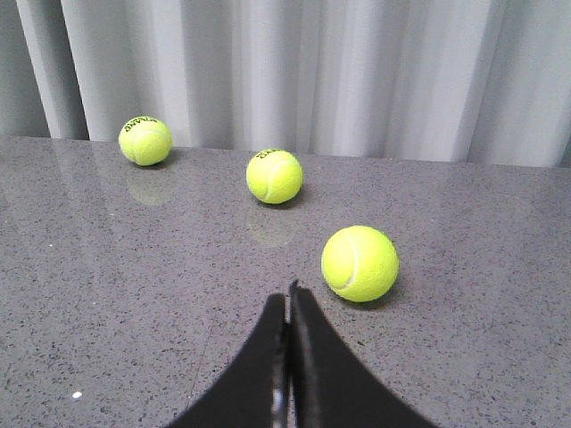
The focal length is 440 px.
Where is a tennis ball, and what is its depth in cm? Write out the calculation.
Pixel: (359, 258)
Edges: (321, 263), (399, 263)
Size in pixels = 399 - 321 = 78 px
Physical size: about 6.7 cm
Depth = focal length * physical size / size in pixels = 440 * 6.7 / 78 = 37.8 cm
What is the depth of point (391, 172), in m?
0.626
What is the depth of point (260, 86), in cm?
63.5
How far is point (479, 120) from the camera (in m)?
0.664
